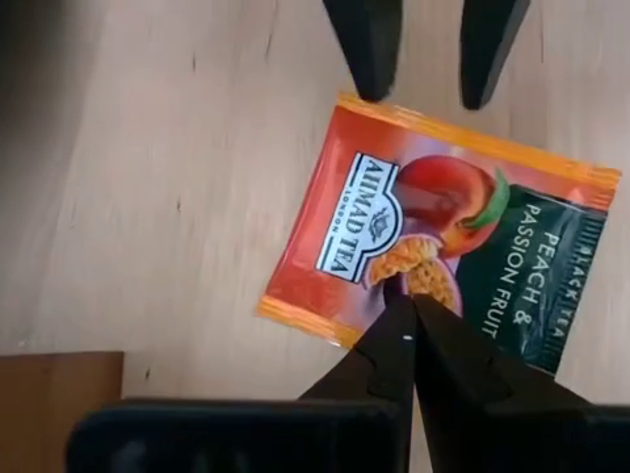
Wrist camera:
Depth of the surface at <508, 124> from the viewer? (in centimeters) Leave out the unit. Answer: 11.5
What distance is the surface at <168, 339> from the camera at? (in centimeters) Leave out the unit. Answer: 11.7
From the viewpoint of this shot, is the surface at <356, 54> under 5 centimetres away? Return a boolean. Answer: false
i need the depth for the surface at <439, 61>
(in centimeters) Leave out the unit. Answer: 12.3
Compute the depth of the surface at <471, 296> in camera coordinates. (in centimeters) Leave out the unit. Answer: 10.3
